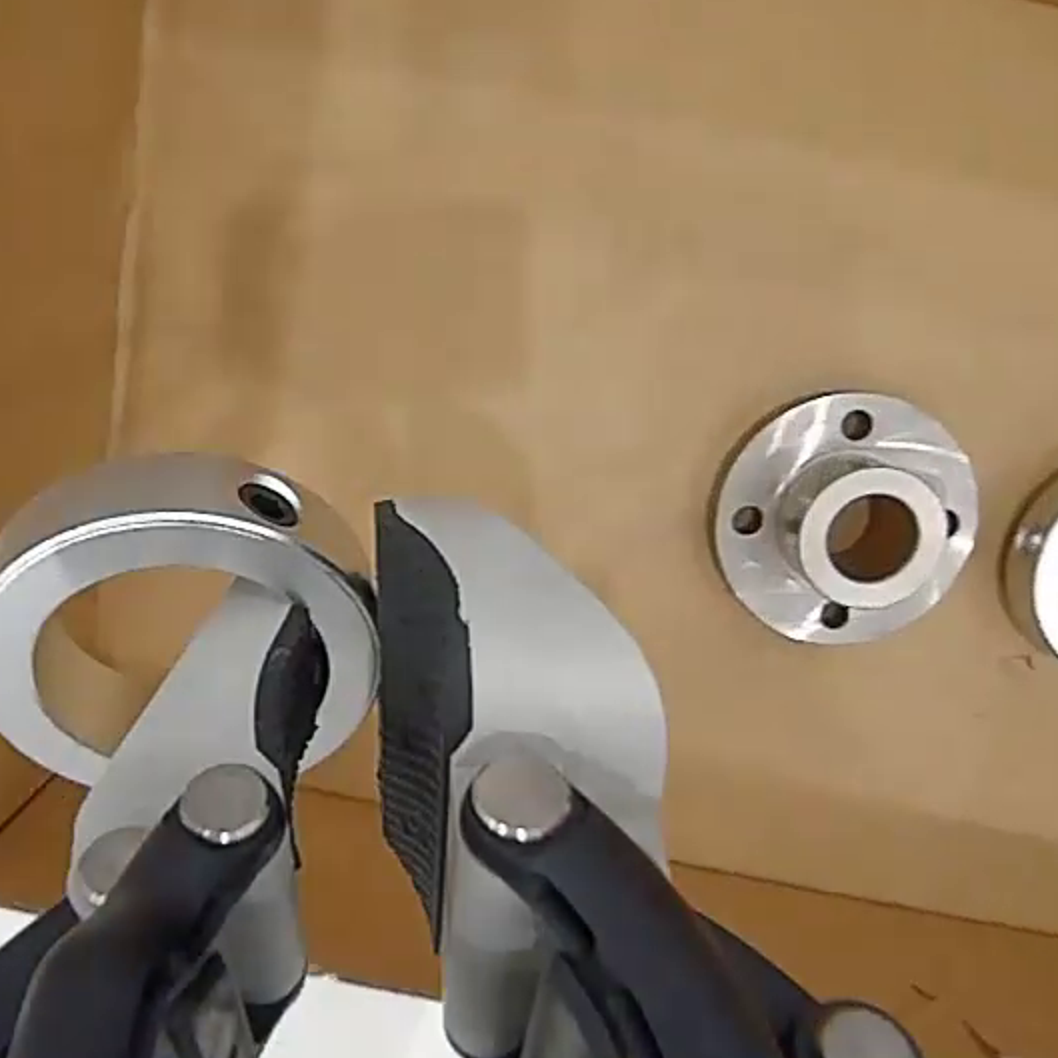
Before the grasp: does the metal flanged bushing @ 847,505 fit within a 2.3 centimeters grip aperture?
No.
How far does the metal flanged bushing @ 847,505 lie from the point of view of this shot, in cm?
Around 20.1 centimeters.
